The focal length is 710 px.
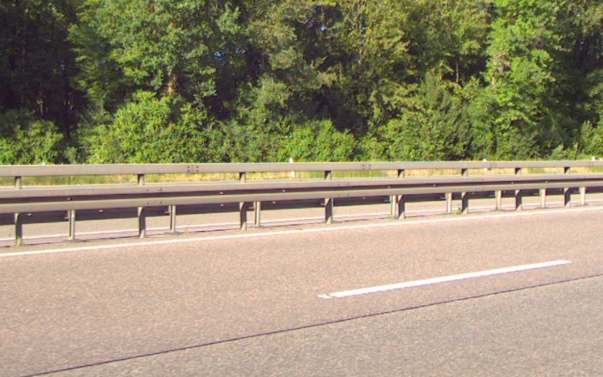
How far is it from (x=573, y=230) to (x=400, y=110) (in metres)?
31.8

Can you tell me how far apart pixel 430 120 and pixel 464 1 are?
1762 centimetres

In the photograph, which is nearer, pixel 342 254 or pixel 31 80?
pixel 342 254

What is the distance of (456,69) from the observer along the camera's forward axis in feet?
198

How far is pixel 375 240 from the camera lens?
33.2 feet

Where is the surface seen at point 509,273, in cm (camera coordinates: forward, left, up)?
(832, -225, -89)

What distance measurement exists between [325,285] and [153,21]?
3067 centimetres

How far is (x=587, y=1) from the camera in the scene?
5756 cm

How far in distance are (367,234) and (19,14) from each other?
3701cm

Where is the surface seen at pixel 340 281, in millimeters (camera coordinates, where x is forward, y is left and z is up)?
(7403, -374, -908)

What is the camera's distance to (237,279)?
724cm

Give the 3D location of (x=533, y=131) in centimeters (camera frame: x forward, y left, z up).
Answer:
(5462, -1660, 410)

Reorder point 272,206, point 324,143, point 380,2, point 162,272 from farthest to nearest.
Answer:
point 380,2
point 324,143
point 272,206
point 162,272

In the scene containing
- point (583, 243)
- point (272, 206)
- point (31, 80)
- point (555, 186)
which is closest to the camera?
point (583, 243)

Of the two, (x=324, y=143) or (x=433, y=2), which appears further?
(x=433, y=2)

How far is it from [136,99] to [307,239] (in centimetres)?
2615

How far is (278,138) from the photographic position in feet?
125

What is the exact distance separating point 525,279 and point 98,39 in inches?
1362

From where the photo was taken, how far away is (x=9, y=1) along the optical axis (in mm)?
40654

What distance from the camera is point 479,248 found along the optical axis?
983 centimetres

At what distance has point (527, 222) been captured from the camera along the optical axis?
13.0 m

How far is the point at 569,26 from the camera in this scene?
198ft
